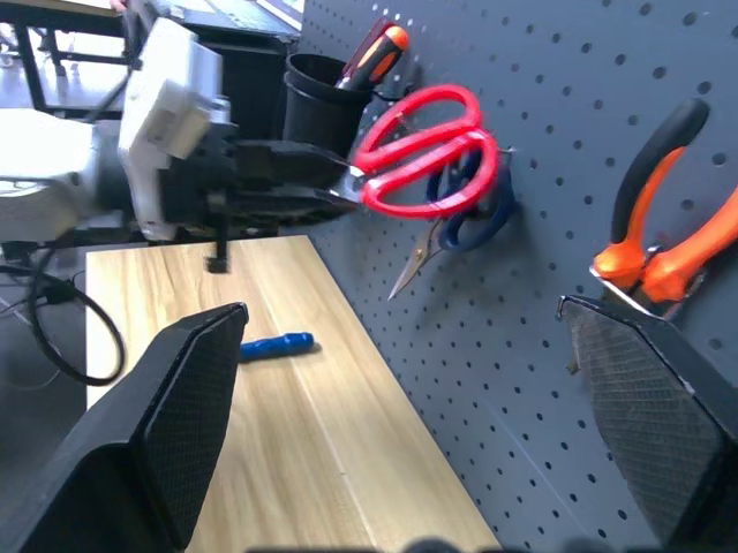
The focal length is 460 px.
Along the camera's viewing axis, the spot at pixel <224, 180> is 24.2 cm out.
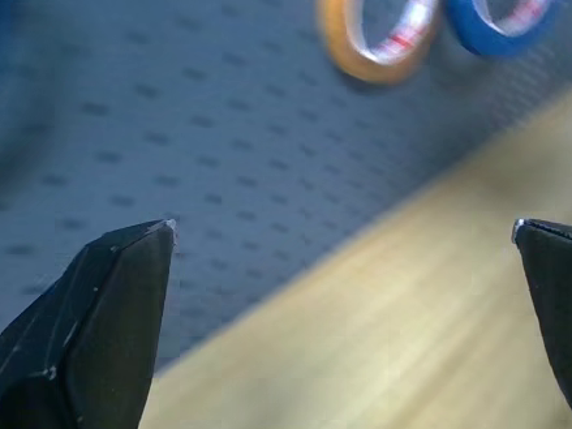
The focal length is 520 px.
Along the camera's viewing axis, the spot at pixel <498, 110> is 47.3 cm out.
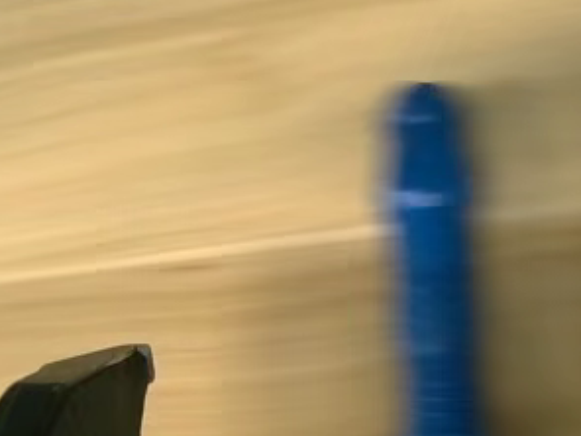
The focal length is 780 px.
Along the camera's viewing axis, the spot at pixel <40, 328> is 18.9 cm out.
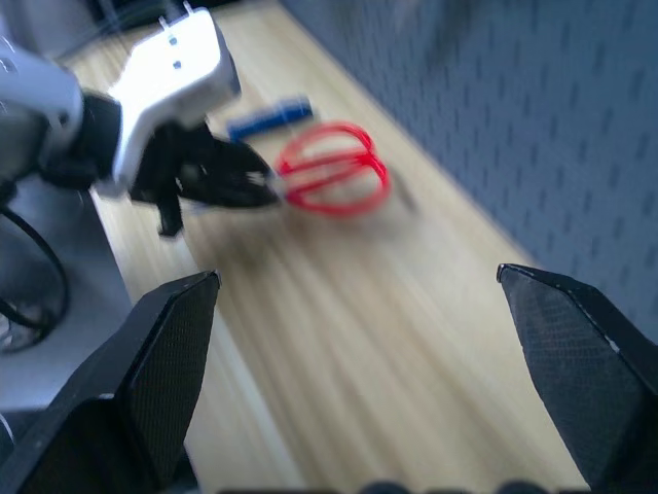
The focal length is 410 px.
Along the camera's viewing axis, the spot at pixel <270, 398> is 28.2 cm out.
